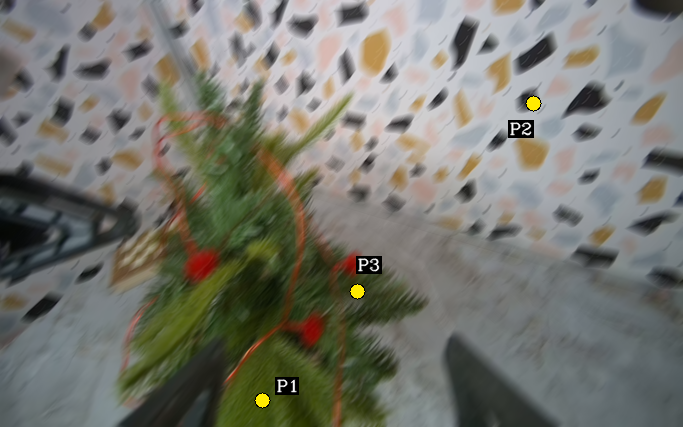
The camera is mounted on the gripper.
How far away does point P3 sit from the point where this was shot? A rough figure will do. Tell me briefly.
Around 20cm.

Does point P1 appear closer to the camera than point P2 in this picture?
yes

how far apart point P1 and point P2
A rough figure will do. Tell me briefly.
It's about 50cm.

